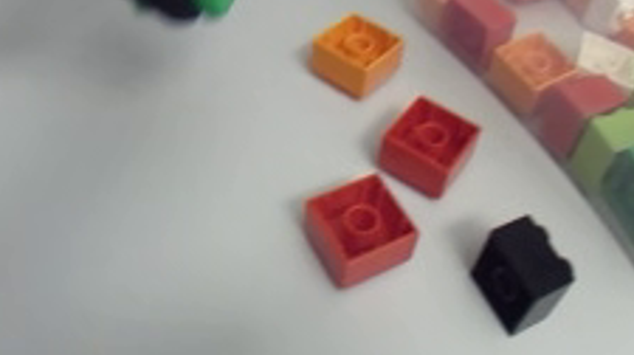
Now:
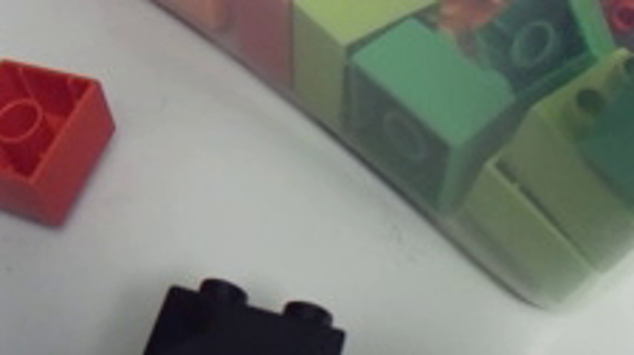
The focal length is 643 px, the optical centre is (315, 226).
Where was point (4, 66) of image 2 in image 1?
[414, 97]
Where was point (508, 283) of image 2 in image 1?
out of view
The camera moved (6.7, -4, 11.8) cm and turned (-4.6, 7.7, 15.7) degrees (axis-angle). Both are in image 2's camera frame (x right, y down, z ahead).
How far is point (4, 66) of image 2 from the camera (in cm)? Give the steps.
In image 1: (414, 97)
Lens distortion: too large to triangulate
Depth by eye ≈ 14.7 cm
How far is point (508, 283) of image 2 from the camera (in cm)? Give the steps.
In image 1: out of view, so can't triangulate
Depth by eye ≈ 13.9 cm
